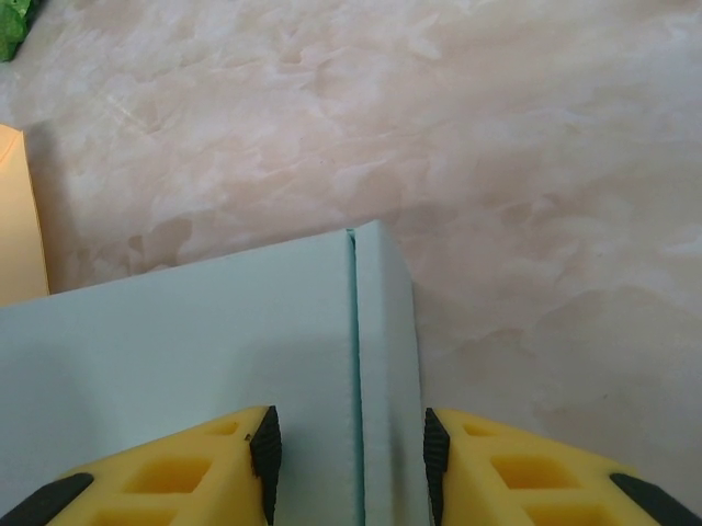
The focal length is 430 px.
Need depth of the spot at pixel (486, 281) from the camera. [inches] 5.2
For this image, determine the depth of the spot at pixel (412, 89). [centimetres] 17.1
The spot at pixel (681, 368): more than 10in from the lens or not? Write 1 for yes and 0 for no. 0
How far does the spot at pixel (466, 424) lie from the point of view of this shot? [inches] 3.2
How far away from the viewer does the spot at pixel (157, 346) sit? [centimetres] 12.4
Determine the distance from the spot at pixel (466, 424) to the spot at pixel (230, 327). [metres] 0.067
